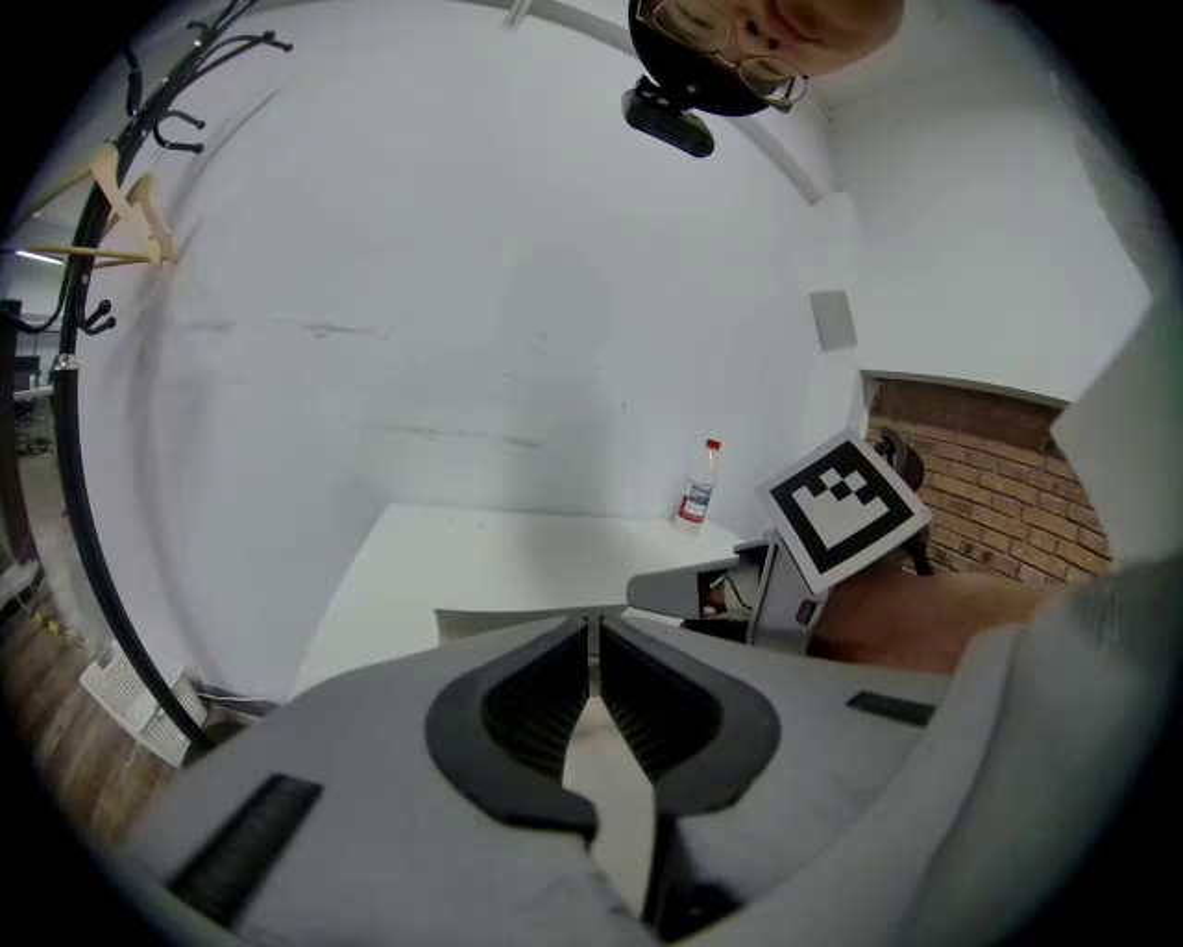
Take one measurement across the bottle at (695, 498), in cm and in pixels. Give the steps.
Actual size ≈ 22.3 cm
Edge pixels: (684, 531), (716, 440)
Apparent size = √((716 - 684)² + (531 - 440)²) = 96 px
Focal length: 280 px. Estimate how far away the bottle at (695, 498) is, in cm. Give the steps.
Depth = focal length × actual size / apparent size = 280 × 22.3 / 96 = 65.0 cm
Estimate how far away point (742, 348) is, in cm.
69.8
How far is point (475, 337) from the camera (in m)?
0.44
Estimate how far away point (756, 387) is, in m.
0.76
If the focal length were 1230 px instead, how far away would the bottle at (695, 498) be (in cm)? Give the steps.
Depth = focal length × actual size / apparent size = 1230 × 22.3 / 96 = 285.7 cm
